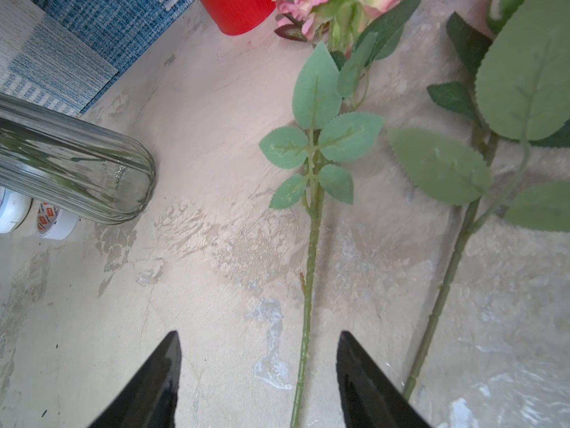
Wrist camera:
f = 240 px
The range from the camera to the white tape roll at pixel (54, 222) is 13.3 inches.
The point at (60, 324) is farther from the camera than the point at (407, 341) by 6.3 inches.
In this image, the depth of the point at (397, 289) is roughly 6.4 inches.
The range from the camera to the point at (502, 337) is 5.4 inches.
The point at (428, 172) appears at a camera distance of 5.9 inches.
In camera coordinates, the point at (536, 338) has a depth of 5.2 inches.
